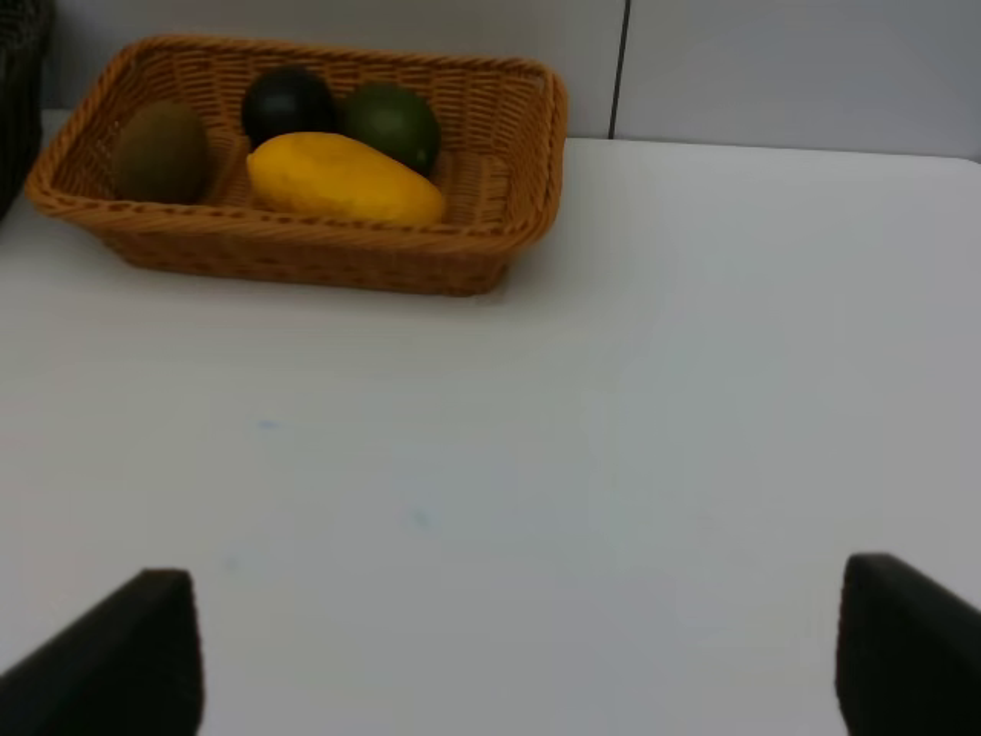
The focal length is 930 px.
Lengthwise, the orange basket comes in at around 29.7 cm.
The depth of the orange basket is 53.4 cm.
